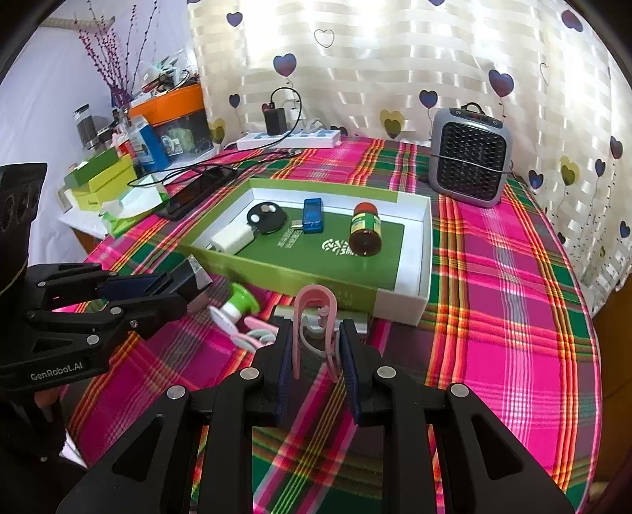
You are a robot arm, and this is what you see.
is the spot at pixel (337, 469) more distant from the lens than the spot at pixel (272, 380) Yes.
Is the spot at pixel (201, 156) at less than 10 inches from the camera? No.
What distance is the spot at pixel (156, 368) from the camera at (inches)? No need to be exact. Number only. 6
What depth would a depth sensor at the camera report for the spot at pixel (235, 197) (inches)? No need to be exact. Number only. 12
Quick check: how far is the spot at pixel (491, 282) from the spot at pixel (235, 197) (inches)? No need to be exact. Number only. 13
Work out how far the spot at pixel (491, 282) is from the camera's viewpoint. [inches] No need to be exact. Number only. 8
